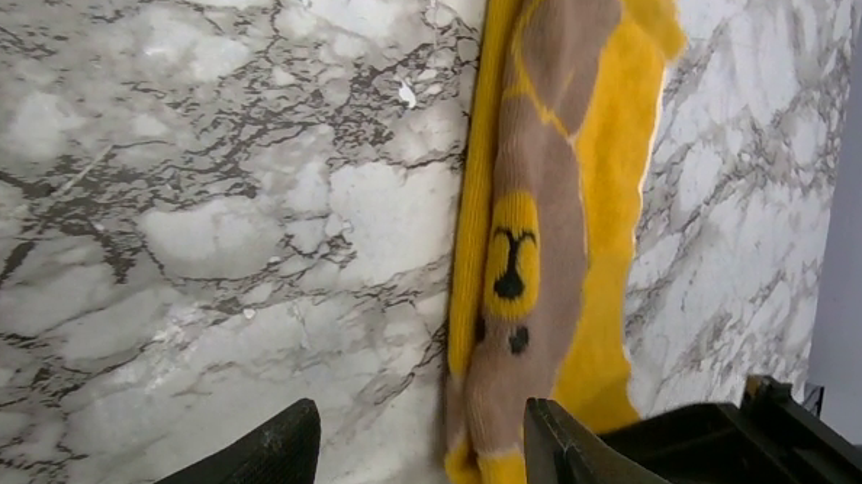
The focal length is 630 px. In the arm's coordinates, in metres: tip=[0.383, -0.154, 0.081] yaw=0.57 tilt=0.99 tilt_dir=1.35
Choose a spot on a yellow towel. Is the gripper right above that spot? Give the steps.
Yellow towel: pixel (584, 36)
Where the gripper would land: (263, 358)
Error right in the image: about 0.140 m
Error up in the image: about 0.110 m
Image right, in the arm's axes = (cos(yaw), sin(yaw)) = (cos(0.57), sin(0.57)) = (0.842, 0.540)
Image up, in the arm's axes = (-sin(yaw), cos(yaw)) = (-0.540, 0.842)
Move = error right * image right + error up * image up = 0.140 * (0.842, 0.540) + 0.110 * (-0.540, 0.842) = (0.058, 0.168) m
Target = tip + move = (0.383, -0.154) + (0.058, 0.168) = (0.441, 0.014) m
Length of the move = sqrt(0.058^2 + 0.168^2) = 0.178 m
Lined up (within 0.02 m)? 0.178 >= 0.02, so no
